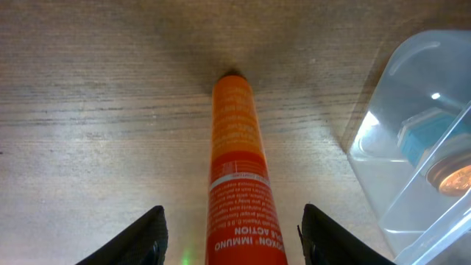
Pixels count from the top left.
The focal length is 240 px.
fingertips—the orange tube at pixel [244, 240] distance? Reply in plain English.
The orange tube at pixel [244, 240] is located 2.7 centimetres from the end effector's fingertips.
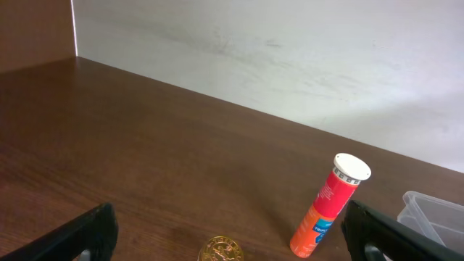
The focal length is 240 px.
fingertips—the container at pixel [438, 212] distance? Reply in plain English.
The container at pixel [438, 212] is located 30.8 centimetres from the end effector's fingertips.
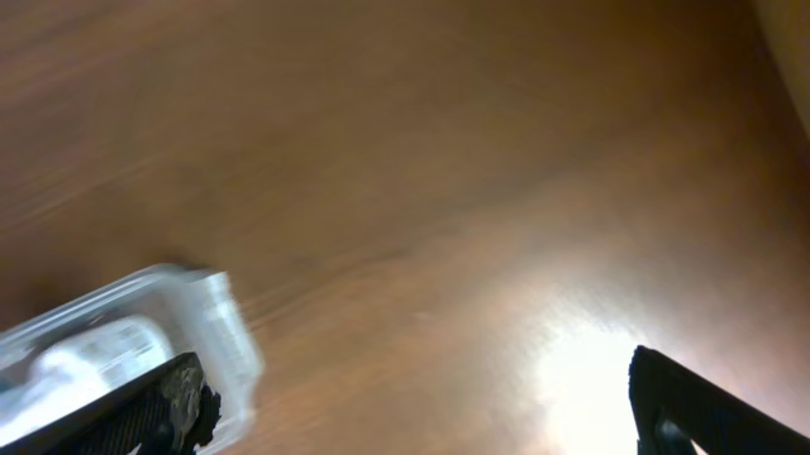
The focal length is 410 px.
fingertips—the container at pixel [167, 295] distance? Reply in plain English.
The container at pixel [167, 295] is located 34.6 centimetres from the end effector's fingertips.
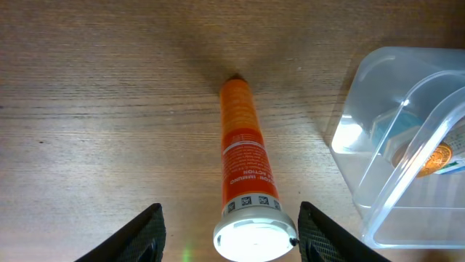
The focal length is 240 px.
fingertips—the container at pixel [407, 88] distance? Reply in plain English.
The container at pixel [407, 88] is located 12.9 centimetres from the end effector's fingertips.
